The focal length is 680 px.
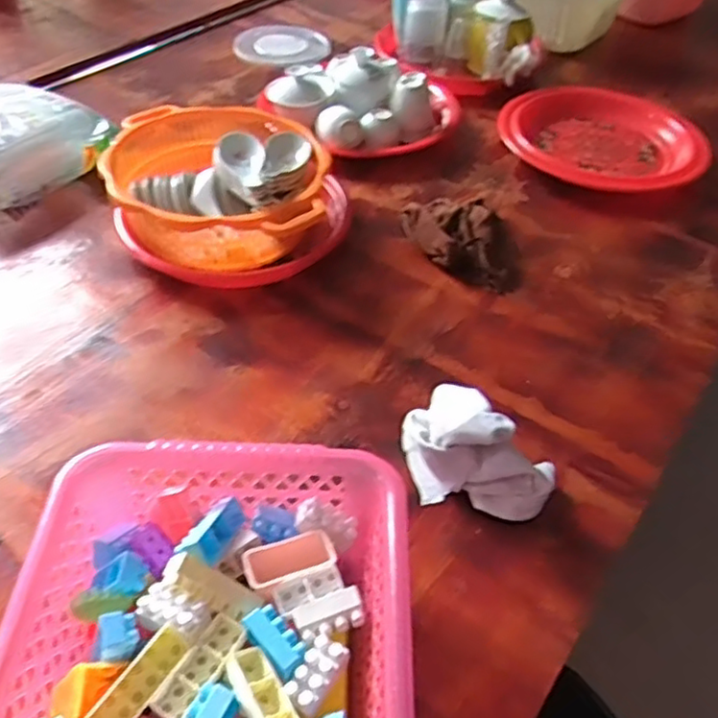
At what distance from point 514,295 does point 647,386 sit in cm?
15.4

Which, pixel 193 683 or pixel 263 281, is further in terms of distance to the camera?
pixel 263 281

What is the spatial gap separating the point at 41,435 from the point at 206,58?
718 millimetres

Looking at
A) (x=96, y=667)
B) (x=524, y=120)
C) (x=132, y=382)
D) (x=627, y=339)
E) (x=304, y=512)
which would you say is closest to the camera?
(x=96, y=667)

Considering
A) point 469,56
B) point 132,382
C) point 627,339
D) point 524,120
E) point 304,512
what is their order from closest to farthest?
point 304,512
point 132,382
point 627,339
point 524,120
point 469,56

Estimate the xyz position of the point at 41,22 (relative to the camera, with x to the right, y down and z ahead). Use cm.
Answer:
(-49.2, -52.2, 106.0)

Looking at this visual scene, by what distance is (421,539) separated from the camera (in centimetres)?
48.8

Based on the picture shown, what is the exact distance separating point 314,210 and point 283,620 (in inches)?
15.01

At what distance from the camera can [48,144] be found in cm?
74.9

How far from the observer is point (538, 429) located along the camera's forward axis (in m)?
0.56

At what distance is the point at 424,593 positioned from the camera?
0.46 metres

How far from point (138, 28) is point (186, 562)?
93.4 centimetres

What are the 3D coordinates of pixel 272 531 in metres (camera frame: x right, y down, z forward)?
(-0.057, 0.113, 0.450)

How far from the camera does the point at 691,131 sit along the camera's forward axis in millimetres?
850

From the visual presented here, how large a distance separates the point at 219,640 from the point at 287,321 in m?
0.32

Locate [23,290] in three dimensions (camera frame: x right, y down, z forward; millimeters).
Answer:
(-326, -67, 665)

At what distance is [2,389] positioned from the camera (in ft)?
1.87

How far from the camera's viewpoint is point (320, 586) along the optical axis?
1.377ft

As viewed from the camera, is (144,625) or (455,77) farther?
(455,77)

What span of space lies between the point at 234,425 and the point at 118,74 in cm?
66.4

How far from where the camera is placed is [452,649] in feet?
1.42

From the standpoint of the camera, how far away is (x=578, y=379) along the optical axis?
59.2cm

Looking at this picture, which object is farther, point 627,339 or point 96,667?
point 627,339
